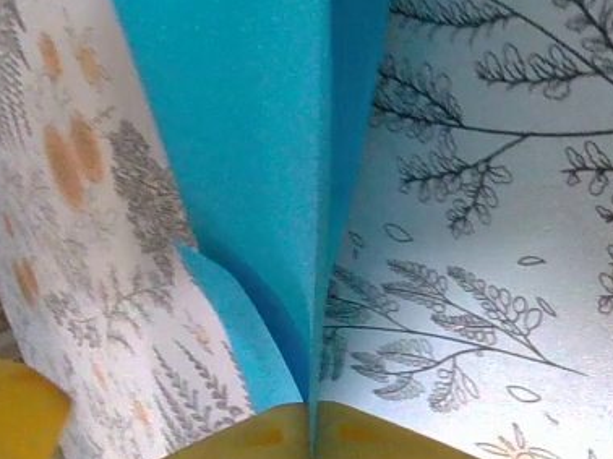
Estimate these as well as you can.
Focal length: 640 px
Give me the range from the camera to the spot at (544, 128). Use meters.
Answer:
It's 0.092 meters away.
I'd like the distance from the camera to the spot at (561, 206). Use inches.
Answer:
Its depth is about 3.7 inches.
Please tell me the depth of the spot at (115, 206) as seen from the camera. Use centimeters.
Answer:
Maybe 24.9 centimeters.
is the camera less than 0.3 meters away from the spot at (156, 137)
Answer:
Yes
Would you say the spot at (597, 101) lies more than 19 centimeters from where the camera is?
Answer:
No
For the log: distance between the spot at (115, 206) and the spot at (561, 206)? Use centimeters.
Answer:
About 19.2 centimeters apart.
